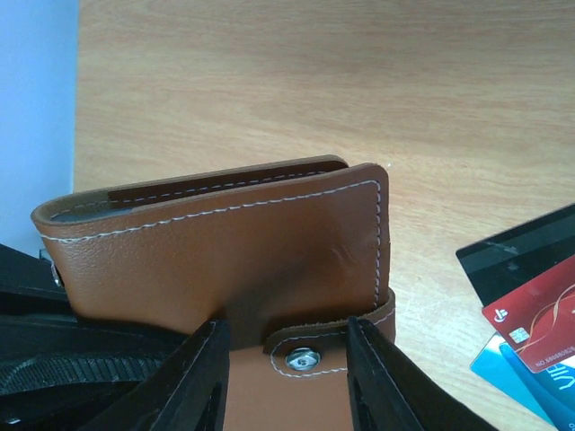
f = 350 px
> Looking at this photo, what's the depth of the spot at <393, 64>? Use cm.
About 28.2 cm
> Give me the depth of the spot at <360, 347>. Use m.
About 0.081 m
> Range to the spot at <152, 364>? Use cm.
About 8.7 cm
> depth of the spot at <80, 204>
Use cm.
About 8.0 cm
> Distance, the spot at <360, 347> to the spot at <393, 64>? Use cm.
About 26.0 cm
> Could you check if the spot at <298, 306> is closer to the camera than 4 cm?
No
